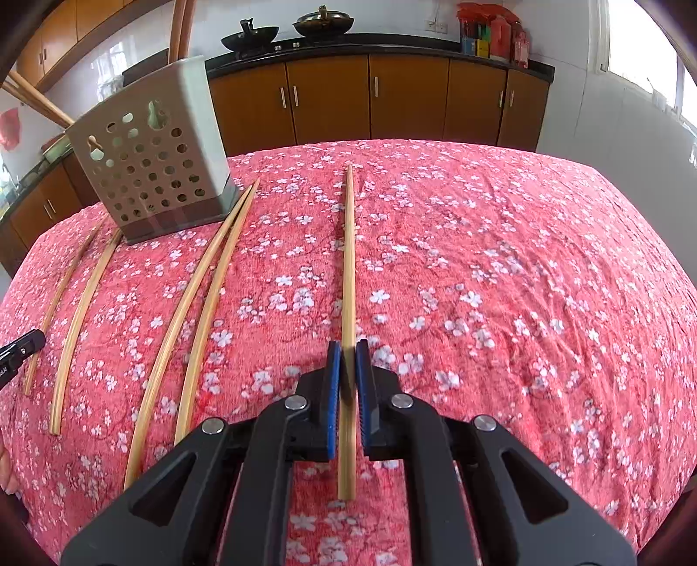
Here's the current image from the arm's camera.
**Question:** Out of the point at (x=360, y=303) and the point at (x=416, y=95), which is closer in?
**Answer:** The nearer one is the point at (x=360, y=303).

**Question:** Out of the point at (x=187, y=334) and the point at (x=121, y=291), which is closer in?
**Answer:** The nearer one is the point at (x=187, y=334).

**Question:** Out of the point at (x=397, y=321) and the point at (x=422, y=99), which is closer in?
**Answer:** The nearer one is the point at (x=397, y=321).

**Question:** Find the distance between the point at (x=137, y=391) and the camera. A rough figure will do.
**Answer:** The point at (x=137, y=391) sits about 113 mm away.

